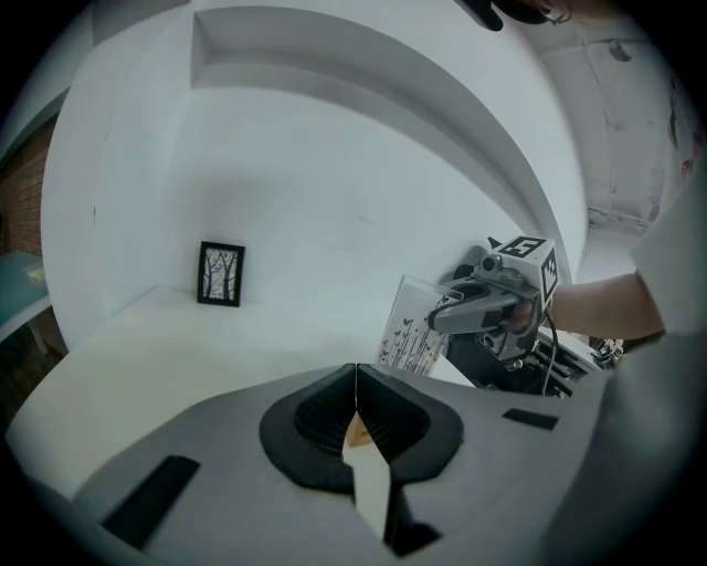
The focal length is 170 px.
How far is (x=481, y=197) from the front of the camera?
21.11 inches

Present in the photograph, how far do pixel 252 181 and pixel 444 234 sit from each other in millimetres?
601

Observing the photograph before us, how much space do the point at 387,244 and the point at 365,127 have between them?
0.336m

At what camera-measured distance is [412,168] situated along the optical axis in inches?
16.79

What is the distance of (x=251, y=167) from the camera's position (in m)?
0.311

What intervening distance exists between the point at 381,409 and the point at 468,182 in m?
0.737

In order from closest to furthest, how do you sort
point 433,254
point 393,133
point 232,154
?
point 232,154
point 393,133
point 433,254

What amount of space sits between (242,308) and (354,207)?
0.408 meters

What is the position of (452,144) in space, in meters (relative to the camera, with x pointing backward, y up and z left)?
(-0.430, 0.479, -0.338)

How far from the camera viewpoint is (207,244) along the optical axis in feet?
1.041

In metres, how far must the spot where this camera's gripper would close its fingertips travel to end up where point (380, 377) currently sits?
0.022

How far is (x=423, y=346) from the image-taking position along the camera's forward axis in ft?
0.553

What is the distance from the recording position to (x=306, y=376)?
0.088 metres

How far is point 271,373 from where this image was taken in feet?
1.602

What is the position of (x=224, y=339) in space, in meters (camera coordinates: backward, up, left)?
(-0.406, -0.171, 0.384)

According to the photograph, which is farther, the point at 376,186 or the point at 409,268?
the point at 409,268

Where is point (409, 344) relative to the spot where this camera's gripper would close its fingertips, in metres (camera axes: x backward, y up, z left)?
(-0.053, -0.011, -0.049)

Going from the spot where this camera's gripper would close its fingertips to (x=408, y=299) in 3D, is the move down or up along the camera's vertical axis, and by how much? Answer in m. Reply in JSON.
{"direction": "up", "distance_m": 0.038}

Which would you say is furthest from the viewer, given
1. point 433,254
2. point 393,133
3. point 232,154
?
point 433,254

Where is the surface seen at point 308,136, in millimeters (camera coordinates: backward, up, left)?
(-324, 357, 112)

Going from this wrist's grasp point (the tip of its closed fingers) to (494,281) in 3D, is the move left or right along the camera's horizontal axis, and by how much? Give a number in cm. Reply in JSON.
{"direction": "right", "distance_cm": 17.1}

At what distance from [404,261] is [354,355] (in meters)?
0.376

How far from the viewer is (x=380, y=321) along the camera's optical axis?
0.562 m

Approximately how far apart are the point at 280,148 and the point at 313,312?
44.2cm

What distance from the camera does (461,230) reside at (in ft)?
1.811

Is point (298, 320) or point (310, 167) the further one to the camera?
point (298, 320)
